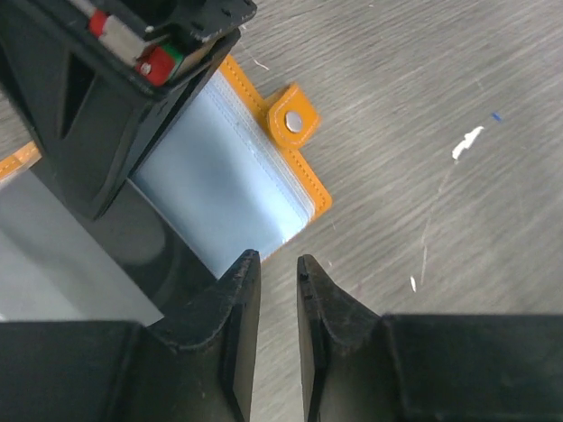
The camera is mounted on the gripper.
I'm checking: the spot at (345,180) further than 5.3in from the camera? Yes
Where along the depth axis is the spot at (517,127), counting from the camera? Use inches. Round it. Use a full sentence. Seen from the camera, the spot at (517,127) lies at a depth of 10in.
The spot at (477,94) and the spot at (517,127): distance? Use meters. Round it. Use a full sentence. distance from the spot at (477,94) to the spot at (517,127) is roughly 0.04m
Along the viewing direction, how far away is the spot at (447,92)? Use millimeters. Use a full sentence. The spot at (447,92) sits 226mm from the camera.
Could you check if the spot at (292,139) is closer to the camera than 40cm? Yes
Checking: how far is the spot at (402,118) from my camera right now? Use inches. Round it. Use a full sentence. The camera sees the spot at (402,118) at a depth of 9in.
